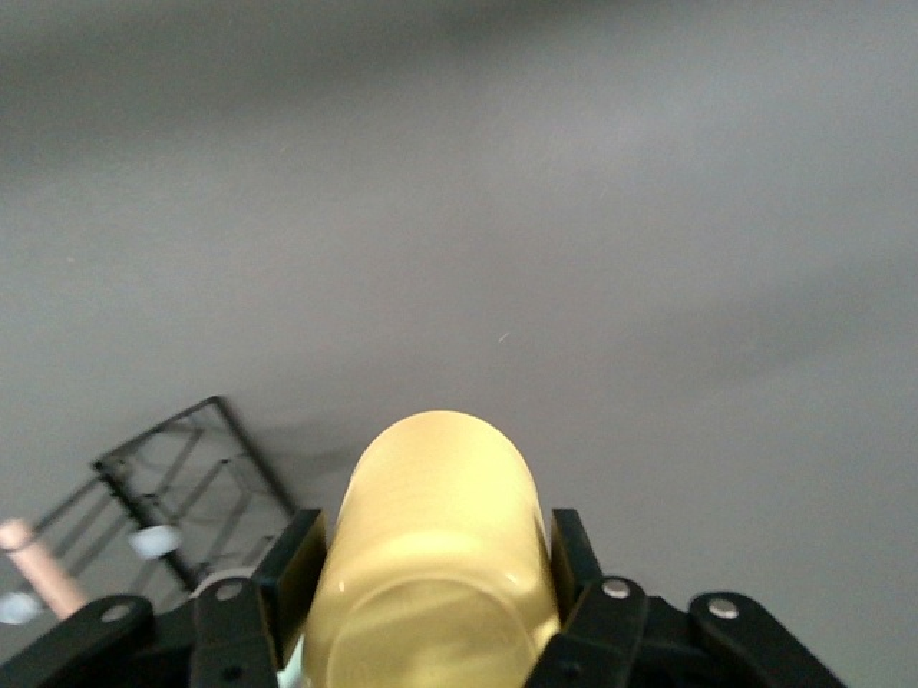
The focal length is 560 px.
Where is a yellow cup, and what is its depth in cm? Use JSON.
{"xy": [435, 595], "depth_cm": 11.9}
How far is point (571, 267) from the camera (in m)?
0.486
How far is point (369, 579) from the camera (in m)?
0.121
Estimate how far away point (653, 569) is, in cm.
57.4
